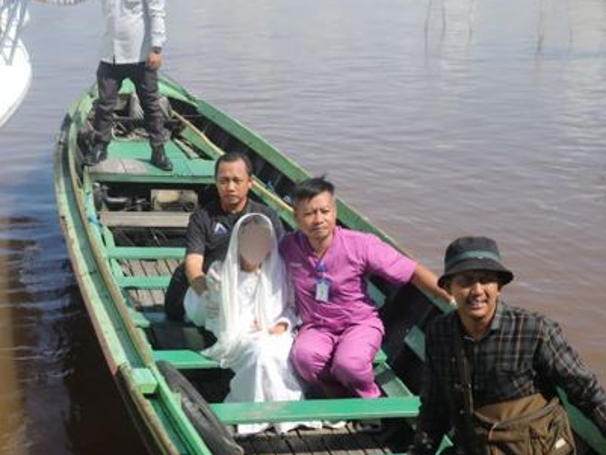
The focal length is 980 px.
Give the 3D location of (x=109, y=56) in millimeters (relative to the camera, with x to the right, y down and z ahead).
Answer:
(-1511, -1333, 7719)

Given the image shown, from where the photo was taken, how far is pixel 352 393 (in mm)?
4705

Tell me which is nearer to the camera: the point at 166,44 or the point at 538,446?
the point at 538,446

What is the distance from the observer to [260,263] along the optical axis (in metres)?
4.78

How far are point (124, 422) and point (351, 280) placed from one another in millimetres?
1918

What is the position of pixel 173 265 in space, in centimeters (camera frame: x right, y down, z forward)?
(-88, 26, 667)

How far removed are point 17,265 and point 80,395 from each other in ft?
8.26

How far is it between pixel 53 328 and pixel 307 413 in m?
3.27

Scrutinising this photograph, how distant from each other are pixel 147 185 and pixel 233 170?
9.83 ft

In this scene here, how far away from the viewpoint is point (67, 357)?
6623 millimetres

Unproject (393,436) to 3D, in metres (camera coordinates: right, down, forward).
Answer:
(0.43, 0.98, 4.61)

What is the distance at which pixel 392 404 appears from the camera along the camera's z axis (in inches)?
176

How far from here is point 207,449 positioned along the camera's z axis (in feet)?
12.7

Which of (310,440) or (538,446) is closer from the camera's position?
(538,446)

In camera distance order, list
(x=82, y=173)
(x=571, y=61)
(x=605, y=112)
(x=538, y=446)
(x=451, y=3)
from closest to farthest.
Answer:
(x=538, y=446) < (x=82, y=173) < (x=605, y=112) < (x=571, y=61) < (x=451, y=3)

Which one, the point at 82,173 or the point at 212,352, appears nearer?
the point at 212,352

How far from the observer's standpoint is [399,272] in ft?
15.3

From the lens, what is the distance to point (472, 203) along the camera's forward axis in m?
10.3

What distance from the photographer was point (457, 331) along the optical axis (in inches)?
134

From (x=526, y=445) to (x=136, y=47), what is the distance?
17.3ft

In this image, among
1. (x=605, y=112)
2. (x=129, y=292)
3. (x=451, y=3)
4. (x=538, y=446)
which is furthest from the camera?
(x=451, y=3)

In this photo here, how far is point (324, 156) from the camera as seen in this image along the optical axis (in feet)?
39.6

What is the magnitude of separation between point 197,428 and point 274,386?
59 cm
